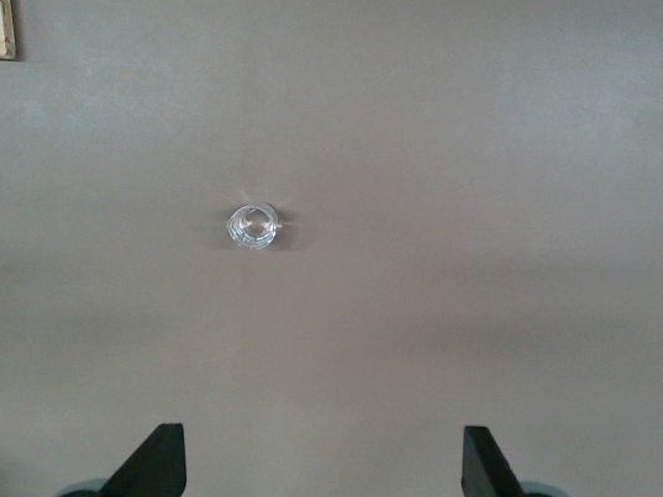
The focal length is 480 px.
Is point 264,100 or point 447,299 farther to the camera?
point 447,299

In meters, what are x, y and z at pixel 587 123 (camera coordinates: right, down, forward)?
(0.303, -0.148, 0.552)

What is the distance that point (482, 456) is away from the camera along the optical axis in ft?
0.407

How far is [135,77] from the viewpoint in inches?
21.32

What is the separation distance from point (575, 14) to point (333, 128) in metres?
0.301

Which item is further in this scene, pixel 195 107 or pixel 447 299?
pixel 447 299

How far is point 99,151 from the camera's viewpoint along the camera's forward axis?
1.832 ft

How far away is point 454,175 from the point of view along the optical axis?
0.564 meters

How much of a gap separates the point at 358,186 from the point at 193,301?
0.246m

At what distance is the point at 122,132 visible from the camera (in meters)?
0.554

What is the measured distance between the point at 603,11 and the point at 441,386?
1.606 feet

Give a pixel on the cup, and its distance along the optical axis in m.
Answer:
(254,227), 0.576 m

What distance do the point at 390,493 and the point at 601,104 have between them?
580 millimetres

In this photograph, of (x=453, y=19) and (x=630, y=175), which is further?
(x=630, y=175)

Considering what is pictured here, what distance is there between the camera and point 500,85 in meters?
0.542

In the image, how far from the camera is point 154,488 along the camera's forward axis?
130mm

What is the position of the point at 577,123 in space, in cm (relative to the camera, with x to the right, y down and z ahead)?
(29.1, -14.8, 55.2)

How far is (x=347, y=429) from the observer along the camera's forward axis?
636 millimetres
